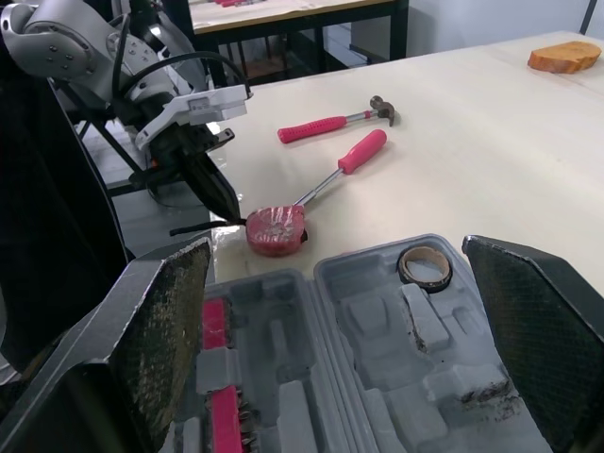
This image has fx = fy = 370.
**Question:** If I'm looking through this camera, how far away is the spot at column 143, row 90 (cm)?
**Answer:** The distance from the camera to the spot at column 143, row 90 is 31.5 centimeters.

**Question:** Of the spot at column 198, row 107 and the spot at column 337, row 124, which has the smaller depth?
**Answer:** Between the spot at column 198, row 107 and the spot at column 337, row 124, the lens is nearest to the spot at column 198, row 107.

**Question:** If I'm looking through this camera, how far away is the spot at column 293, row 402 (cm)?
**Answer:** The spot at column 293, row 402 sits 22.9 centimeters from the camera.

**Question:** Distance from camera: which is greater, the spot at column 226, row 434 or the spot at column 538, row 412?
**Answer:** In this photo, of the spot at column 226, row 434 and the spot at column 538, row 412, the more distant one is the spot at column 226, row 434.

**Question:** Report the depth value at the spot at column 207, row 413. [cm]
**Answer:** The picture puts the spot at column 207, row 413 at a depth of 23.0 centimeters.

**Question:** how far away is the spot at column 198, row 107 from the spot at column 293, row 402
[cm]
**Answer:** The Euclidean distance from the spot at column 293, row 402 to the spot at column 198, row 107 measures 24.0 centimeters.

